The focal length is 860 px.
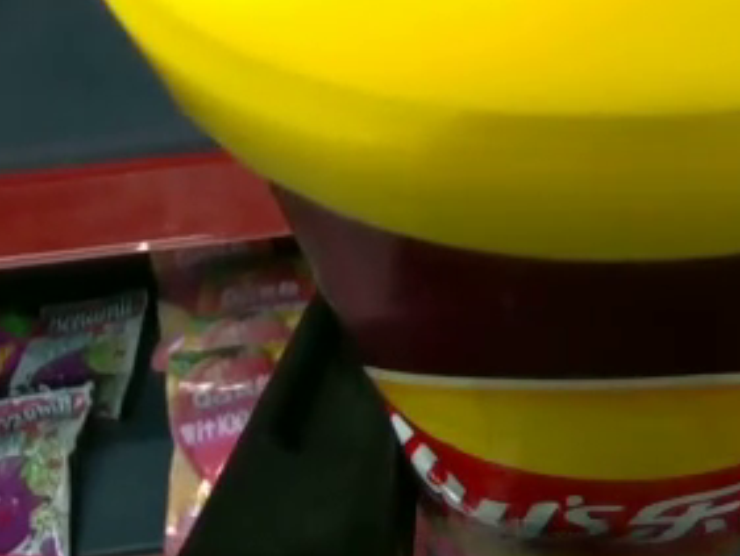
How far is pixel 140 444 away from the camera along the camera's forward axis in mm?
757

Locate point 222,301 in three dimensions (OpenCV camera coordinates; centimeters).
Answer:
(-12.9, 2.1, 81.8)

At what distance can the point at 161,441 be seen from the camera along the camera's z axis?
0.754 metres

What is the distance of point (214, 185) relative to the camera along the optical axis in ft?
1.182

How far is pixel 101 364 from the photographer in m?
0.801

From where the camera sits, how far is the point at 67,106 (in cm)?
38.8

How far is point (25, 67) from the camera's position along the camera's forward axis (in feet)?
1.356

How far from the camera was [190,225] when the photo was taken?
370 mm

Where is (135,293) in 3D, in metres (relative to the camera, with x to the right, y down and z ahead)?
(-0.214, 0.014, 0.852)

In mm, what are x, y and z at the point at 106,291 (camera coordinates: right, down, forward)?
(-244, 12, 867)

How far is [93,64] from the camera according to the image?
1.337 ft

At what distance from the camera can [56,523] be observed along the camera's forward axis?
71.1 cm
